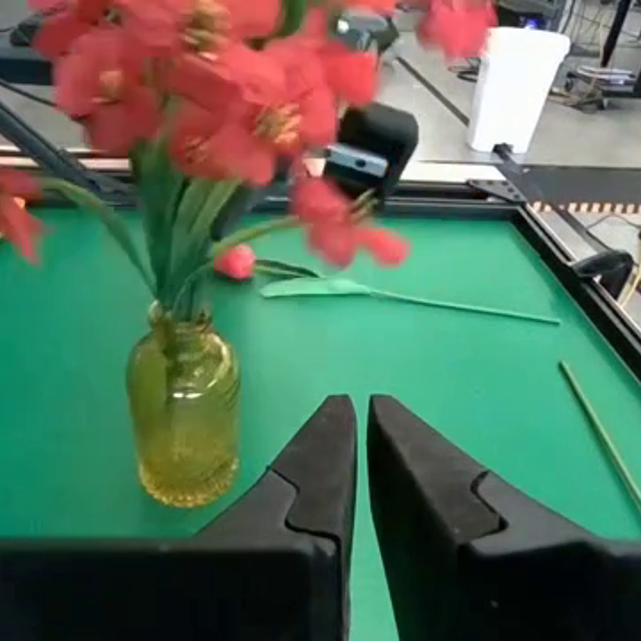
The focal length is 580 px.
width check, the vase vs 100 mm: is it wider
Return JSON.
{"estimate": false}
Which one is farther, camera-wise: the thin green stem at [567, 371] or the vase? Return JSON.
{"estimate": "thin green stem"}
